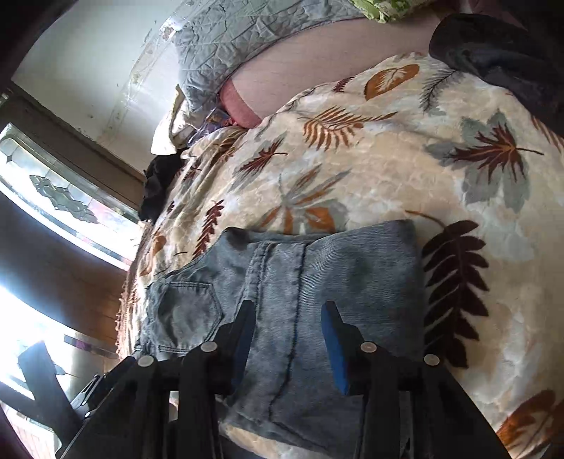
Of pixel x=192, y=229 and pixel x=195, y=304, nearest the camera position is pixel x=195, y=304.
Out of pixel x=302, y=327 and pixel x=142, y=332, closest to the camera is pixel x=302, y=327.
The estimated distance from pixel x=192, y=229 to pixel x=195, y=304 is 8.8 in.
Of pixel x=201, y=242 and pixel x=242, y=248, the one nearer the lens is pixel x=242, y=248.
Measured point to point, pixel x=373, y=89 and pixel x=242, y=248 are 14.6 in apart.
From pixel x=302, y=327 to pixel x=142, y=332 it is 13.7 in.
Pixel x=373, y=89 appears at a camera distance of 11.8 in.
